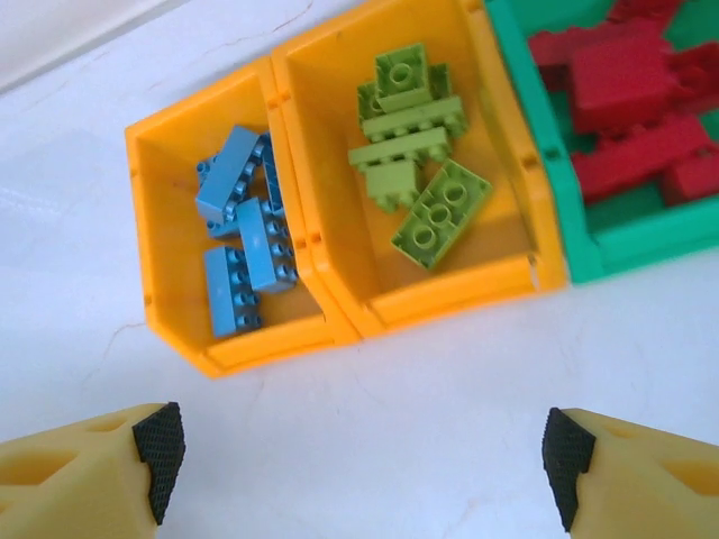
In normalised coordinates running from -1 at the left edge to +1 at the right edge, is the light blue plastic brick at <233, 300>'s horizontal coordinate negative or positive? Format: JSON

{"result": "negative"}

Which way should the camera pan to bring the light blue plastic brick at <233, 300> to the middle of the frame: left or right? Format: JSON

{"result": "left"}

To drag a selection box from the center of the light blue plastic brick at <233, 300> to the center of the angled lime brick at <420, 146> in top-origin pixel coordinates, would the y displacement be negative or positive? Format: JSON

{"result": "negative"}

